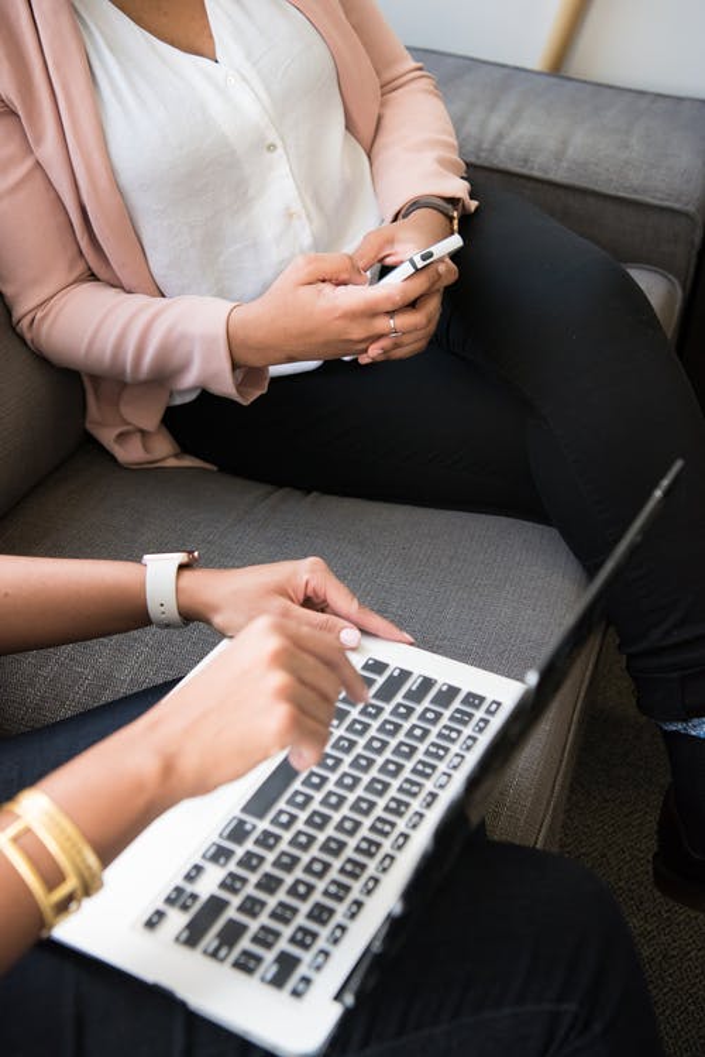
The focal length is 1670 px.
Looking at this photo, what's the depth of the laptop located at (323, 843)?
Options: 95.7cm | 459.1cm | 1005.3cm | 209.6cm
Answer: 95.7cm
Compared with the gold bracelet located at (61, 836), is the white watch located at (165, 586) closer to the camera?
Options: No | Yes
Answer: No
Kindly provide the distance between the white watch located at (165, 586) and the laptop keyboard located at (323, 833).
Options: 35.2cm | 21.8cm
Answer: 21.8cm
